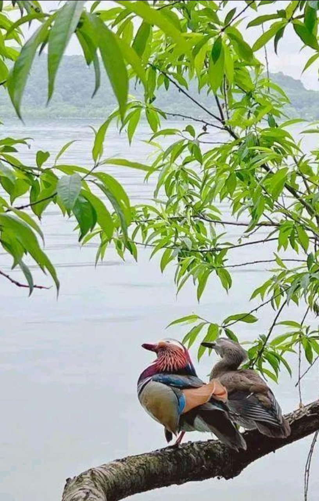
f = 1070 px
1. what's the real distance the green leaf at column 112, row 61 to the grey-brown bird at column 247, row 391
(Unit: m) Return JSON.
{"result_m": 1.3}
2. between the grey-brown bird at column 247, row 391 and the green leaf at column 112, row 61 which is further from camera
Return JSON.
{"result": "grey-brown bird"}
